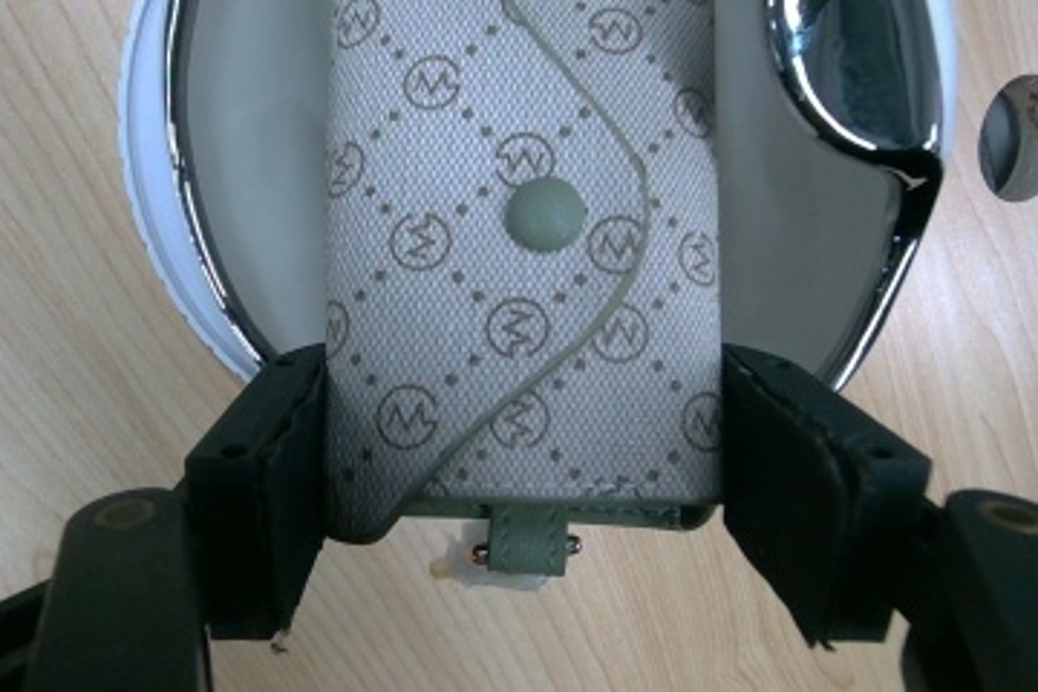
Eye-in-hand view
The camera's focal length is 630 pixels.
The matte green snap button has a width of 0.4 in.
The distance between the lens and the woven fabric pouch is 3.2 in.
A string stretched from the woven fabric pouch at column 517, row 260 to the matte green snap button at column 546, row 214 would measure 0.3 in.
